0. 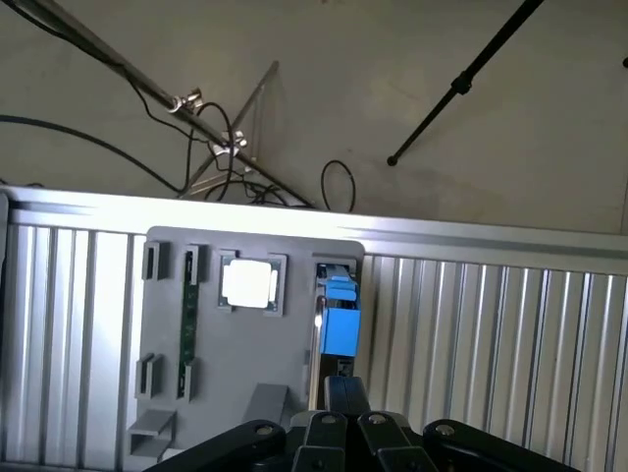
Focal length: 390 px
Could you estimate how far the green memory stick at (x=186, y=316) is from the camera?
I'd say 35.6 cm.
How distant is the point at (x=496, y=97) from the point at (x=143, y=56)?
Looks like 111.5 cm.
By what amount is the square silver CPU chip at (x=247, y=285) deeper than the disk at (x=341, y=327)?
Depth difference is 14.1 cm.
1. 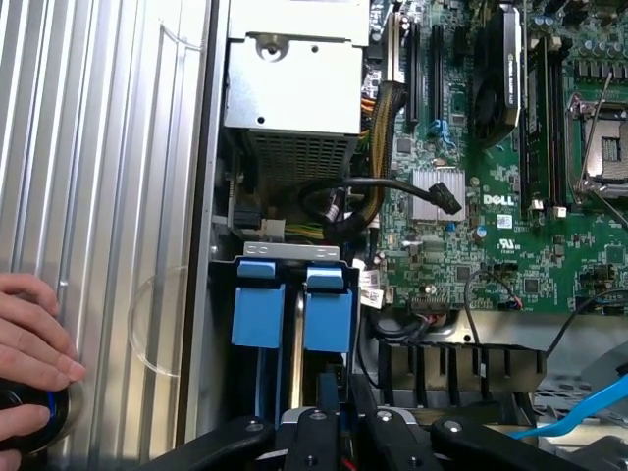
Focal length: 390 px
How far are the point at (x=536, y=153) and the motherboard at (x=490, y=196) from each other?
My estimate is 4.8 cm.
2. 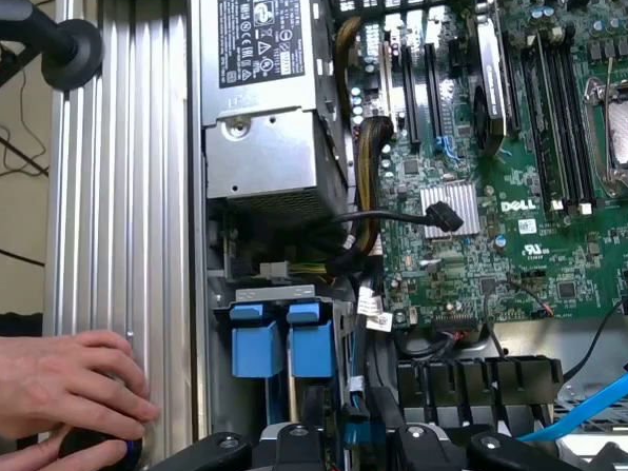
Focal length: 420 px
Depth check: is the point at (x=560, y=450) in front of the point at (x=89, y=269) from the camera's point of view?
Yep
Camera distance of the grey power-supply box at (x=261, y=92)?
I'd say 23.3 cm.
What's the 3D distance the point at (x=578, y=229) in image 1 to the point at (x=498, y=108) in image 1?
Around 13.7 cm, point to point.
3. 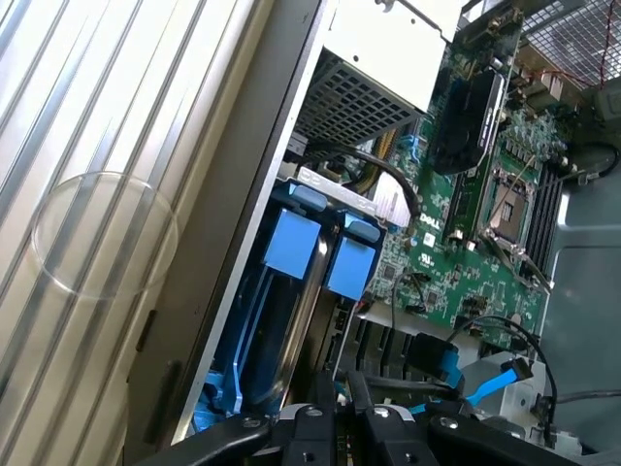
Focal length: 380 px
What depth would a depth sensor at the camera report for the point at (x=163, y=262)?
The depth is 29.3 cm.
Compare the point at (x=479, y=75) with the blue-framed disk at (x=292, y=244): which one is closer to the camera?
Looks like the blue-framed disk at (x=292, y=244).
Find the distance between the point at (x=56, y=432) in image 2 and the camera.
Roughly 35.4 cm from the viewpoint.
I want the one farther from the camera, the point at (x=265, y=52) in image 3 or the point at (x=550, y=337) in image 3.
My answer is the point at (x=550, y=337) in image 3.
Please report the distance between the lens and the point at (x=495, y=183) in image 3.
I'd say 42.1 cm.
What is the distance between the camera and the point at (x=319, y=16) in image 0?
Roughly 118.8 cm from the viewpoint.
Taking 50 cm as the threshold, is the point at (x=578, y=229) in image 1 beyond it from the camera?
Nope
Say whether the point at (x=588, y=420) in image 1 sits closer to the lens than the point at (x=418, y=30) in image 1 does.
Yep
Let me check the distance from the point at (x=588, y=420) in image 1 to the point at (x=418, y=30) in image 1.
Just about 31.9 cm.
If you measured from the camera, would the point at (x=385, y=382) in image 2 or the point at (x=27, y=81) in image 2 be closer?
Looks like the point at (x=385, y=382) in image 2.
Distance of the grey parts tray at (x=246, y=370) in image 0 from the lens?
I'd estimate 37.3 cm.
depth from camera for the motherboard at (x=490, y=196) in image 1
I'd say 32.7 cm.
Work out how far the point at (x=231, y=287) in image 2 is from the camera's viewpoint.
Somewhere near 24.8 cm.
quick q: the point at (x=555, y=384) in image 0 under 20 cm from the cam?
Nope
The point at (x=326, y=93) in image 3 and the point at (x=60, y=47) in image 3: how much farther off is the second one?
The point at (x=60, y=47) in image 3 is 7.1 cm farther back.
